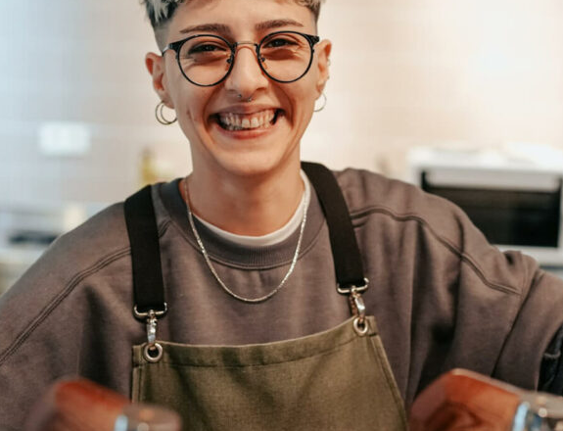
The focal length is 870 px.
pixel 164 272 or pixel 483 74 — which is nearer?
pixel 164 272

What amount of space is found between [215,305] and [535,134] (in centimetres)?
224

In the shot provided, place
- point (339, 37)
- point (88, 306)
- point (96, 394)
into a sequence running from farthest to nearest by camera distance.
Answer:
point (339, 37) → point (88, 306) → point (96, 394)

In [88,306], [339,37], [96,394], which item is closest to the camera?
[96,394]

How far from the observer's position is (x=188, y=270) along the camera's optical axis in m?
1.32

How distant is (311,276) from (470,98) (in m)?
2.06

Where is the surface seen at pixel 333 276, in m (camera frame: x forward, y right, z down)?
(1.36, 0.08, 0.10)

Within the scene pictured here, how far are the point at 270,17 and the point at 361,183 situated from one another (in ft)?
1.18

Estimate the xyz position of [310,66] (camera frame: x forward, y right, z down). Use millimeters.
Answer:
(1289, 44, -223)

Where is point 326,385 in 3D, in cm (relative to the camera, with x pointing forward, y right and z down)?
(129, 7, 25)

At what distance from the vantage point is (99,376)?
130 centimetres

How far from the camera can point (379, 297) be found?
4.51 feet

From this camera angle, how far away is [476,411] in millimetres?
699

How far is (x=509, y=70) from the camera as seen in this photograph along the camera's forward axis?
3.21 m

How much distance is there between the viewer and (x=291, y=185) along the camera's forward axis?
54.4 inches

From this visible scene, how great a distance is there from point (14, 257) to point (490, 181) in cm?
157

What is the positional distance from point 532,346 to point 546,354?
0.02 m

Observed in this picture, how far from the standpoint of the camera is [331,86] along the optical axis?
322 centimetres

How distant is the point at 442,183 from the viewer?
2824 millimetres

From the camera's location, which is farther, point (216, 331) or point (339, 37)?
point (339, 37)

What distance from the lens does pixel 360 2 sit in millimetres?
3204

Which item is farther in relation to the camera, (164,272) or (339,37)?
(339,37)

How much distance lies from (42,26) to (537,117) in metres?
1.88
